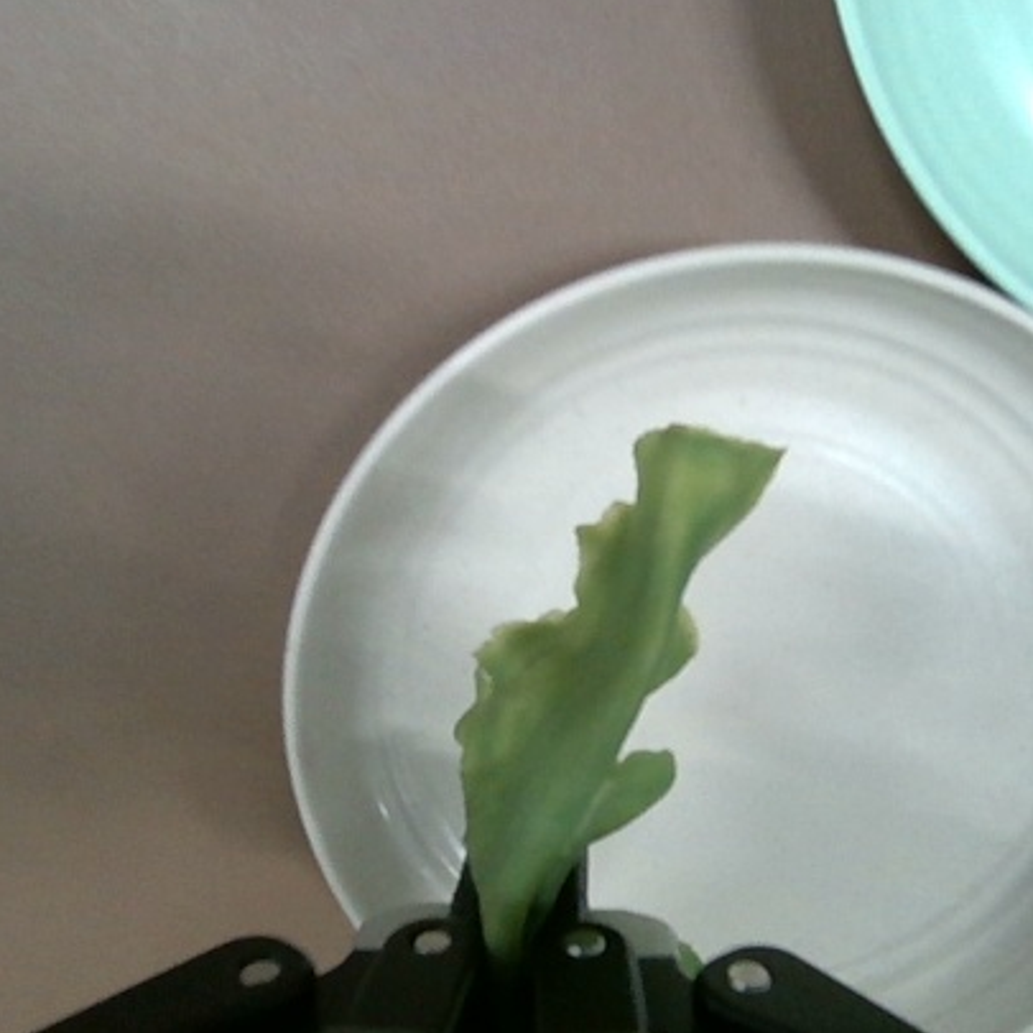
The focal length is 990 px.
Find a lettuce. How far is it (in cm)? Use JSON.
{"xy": [590, 669], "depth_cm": 13.0}
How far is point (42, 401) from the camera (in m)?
0.218
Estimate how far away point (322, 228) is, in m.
0.208
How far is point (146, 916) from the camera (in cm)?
24.9
